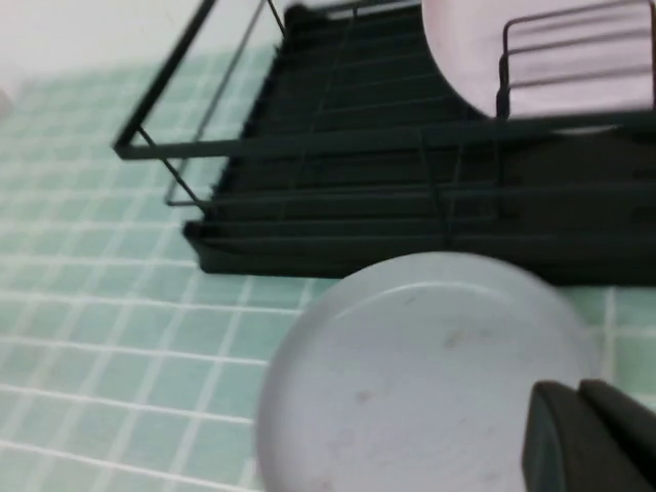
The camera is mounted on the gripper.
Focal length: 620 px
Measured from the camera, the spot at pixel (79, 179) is 61.7 cm away.
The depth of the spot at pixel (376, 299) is 39.7 cm.
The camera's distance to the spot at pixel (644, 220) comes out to 36.1 cm.
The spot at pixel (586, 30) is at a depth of 40.3 cm.
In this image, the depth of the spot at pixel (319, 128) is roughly 53.3 cm.
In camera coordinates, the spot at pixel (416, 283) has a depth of 39.1 cm.
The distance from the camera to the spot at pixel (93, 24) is 71.8 cm.
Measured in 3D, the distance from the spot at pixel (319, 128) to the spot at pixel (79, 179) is 25.4 cm.
